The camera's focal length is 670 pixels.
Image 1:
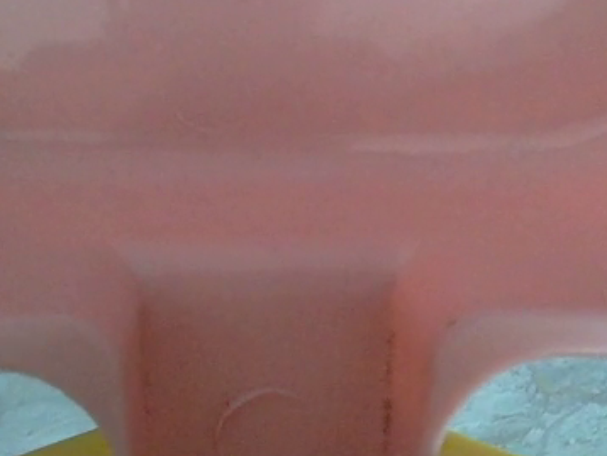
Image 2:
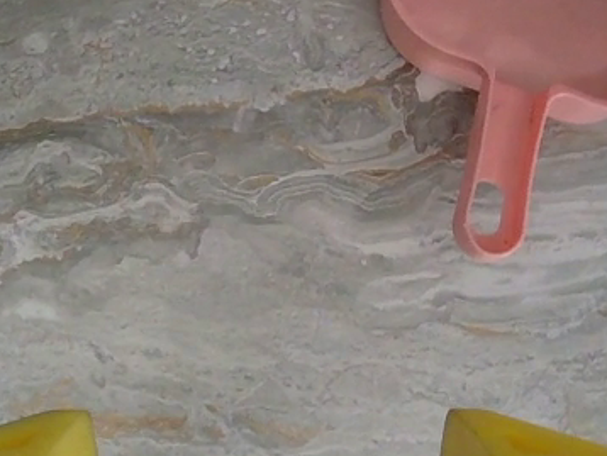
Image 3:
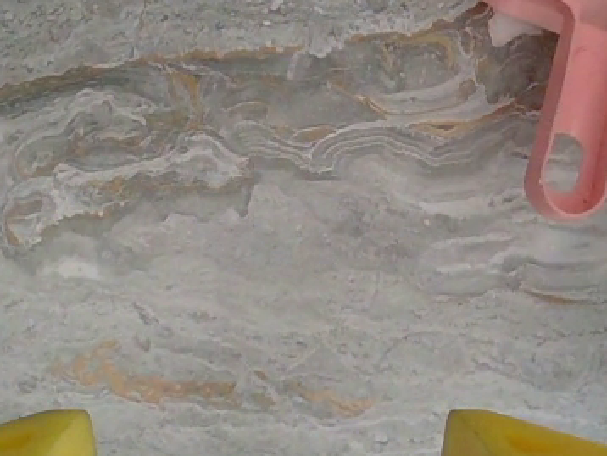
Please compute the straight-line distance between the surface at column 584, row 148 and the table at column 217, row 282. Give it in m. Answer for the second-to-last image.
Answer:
0.178 metres
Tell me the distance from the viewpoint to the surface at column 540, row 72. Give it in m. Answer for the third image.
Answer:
Close to 0.276 metres.
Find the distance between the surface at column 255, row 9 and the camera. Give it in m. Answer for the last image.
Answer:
The surface at column 255, row 9 sits about 0.266 metres away.
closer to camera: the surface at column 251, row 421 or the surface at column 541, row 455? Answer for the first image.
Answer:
The nearer one is the surface at column 251, row 421.
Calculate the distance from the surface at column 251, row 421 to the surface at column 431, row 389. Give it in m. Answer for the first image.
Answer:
roughly 0.017 metres
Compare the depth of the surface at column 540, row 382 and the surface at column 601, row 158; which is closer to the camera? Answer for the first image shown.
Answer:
The surface at column 601, row 158 is closest.
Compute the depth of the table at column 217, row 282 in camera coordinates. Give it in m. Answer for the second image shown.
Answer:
Close to 0.281 metres.
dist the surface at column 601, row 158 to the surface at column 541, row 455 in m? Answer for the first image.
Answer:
Around 0.222 metres.
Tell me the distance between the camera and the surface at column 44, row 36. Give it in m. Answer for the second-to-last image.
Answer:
The surface at column 44, row 36 sits about 0.281 metres away.
